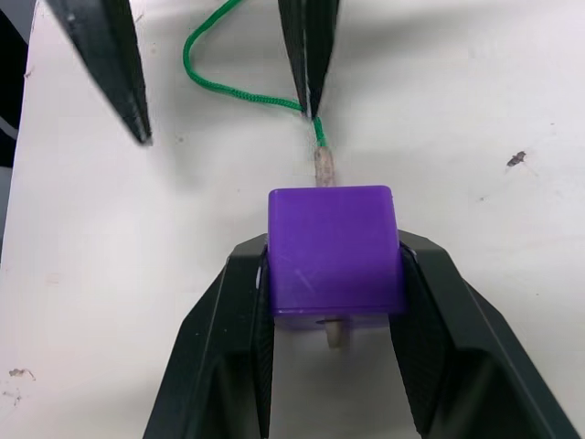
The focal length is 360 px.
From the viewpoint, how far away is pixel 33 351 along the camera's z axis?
0.314 feet

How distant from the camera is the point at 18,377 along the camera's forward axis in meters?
0.093

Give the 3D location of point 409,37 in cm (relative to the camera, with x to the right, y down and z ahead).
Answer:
(4.2, -6.6, 13.0)

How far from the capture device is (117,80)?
0.077m

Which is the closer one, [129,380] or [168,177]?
[129,380]

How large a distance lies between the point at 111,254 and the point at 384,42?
0.382 feet

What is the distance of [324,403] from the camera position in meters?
0.083

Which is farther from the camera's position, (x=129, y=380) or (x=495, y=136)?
(x=495, y=136)

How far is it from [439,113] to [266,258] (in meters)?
0.078

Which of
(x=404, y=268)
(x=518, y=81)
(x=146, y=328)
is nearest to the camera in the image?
(x=404, y=268)

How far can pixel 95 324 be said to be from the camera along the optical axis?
97mm

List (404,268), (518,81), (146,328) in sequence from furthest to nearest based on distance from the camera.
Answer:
(518,81), (146,328), (404,268)

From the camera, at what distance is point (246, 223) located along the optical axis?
4.17 inches

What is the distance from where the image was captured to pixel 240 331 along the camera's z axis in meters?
0.060

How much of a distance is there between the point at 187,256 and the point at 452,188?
0.080 m

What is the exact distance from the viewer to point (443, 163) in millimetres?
109

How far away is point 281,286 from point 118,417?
0.185ft

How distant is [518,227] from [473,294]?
0.048 meters

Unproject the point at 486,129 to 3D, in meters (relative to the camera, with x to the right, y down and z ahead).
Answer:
(0.062, -0.028, 0.113)

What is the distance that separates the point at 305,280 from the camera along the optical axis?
2.88 inches

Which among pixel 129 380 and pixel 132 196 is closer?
pixel 129 380

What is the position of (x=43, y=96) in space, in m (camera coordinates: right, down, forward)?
(-0.093, -0.045, 0.132)

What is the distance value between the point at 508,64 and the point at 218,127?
102 millimetres
